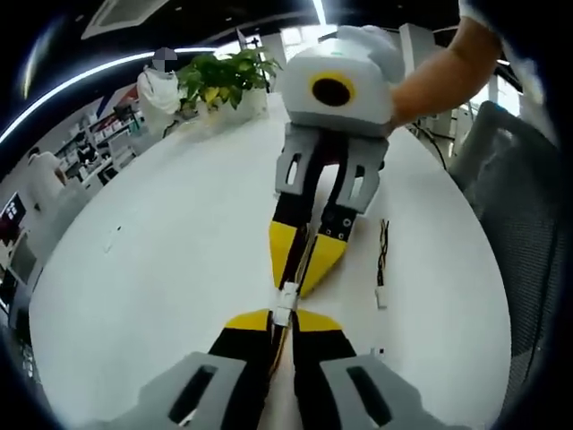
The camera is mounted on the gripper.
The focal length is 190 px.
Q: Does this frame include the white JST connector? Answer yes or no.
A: yes
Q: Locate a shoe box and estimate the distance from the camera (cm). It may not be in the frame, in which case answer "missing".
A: missing
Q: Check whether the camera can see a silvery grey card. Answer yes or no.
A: no
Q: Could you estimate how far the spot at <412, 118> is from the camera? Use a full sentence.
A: From the lens, the spot at <412, 118> is about 16.9 centimetres away.
